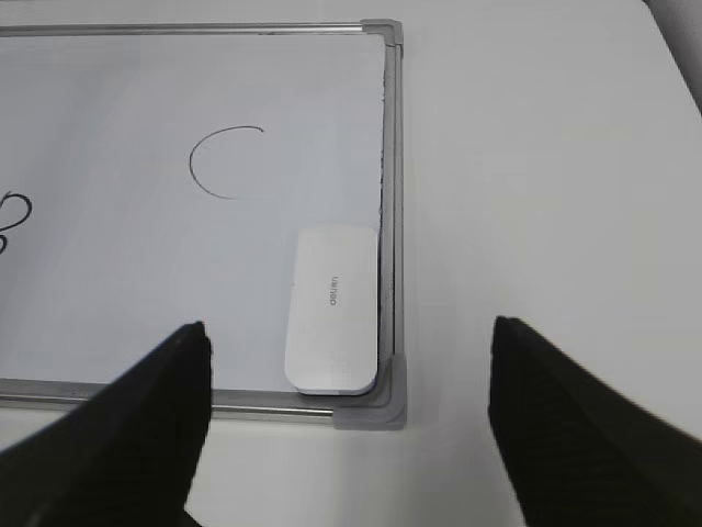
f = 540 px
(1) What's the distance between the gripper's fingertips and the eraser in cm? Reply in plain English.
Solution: About 25.4 centimetres.
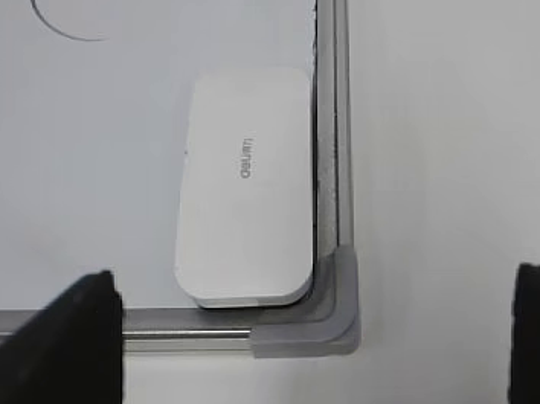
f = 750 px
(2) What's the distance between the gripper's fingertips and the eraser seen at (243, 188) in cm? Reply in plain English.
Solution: About 23.7 centimetres.
